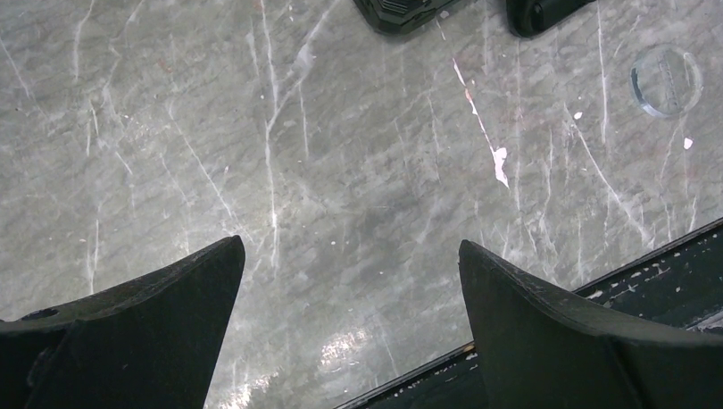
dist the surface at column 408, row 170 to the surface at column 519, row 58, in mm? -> Approximately 137 millimetres
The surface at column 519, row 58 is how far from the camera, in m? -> Approximately 0.323 metres
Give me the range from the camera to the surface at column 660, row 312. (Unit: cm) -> Approximately 32.6 centimetres
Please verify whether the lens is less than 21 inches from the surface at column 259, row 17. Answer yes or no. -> Yes
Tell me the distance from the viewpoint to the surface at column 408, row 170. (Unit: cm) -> Approximately 30.9 centimetres
